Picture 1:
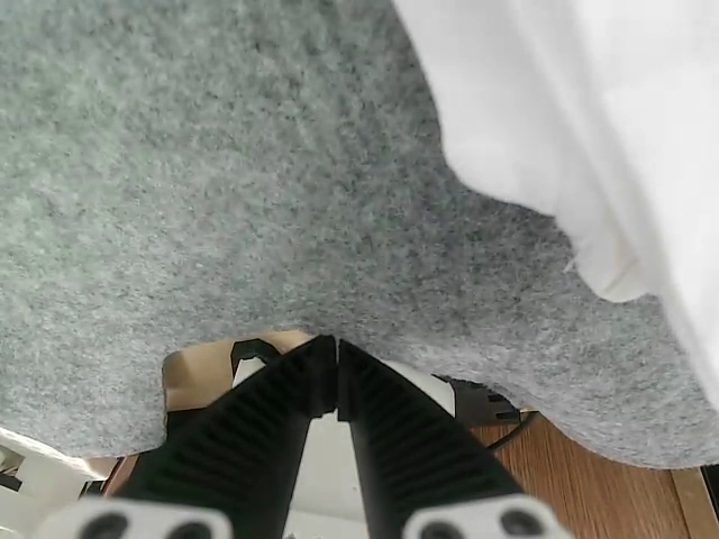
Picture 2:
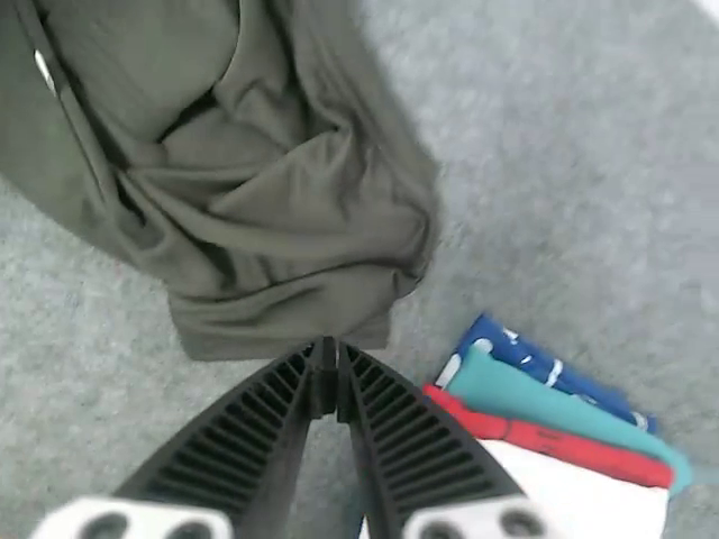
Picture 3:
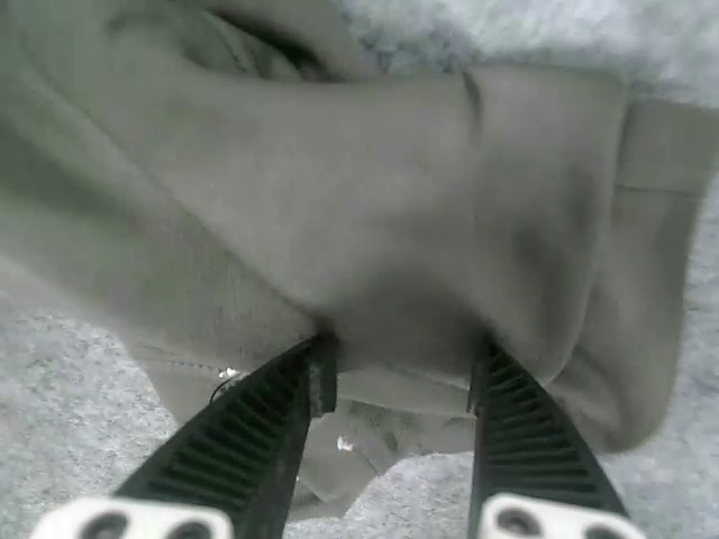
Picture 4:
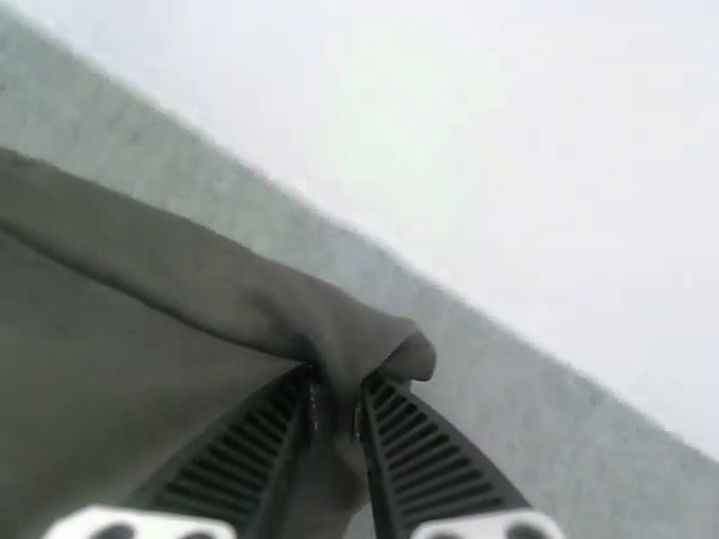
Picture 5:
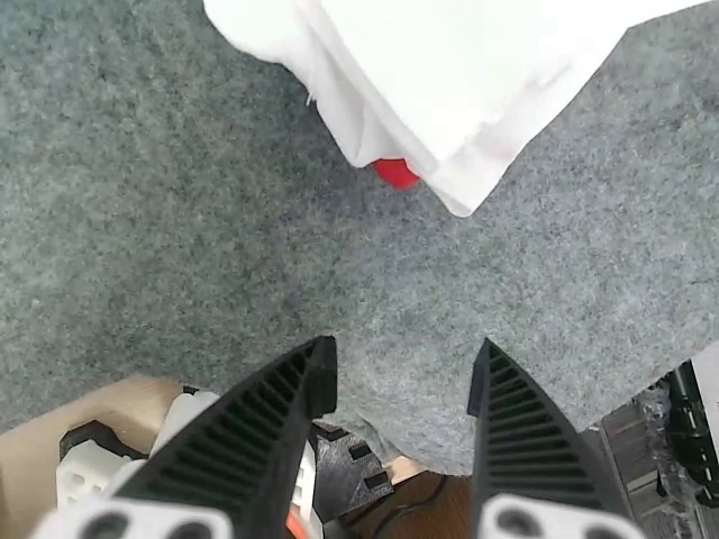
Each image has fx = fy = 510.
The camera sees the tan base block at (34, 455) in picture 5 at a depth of 0.21 metres.
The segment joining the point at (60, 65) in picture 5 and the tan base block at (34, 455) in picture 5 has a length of 0.16 metres.
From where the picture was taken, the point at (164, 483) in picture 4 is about 0.08 metres away.
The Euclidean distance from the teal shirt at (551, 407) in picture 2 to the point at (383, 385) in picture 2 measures 0.22 metres.
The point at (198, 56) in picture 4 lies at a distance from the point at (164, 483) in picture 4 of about 0.27 metres.
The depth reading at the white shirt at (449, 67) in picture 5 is 0.13 metres.
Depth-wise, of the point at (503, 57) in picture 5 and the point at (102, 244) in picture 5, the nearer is the point at (503, 57) in picture 5.
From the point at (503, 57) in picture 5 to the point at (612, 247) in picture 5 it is 0.12 metres.
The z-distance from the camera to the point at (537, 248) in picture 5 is 0.21 metres.
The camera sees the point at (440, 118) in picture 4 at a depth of 0.29 metres.
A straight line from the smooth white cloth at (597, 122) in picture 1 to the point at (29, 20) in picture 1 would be 0.14 metres long.
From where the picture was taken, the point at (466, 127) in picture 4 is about 0.29 metres away.
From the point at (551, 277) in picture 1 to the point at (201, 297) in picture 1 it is 0.13 metres.
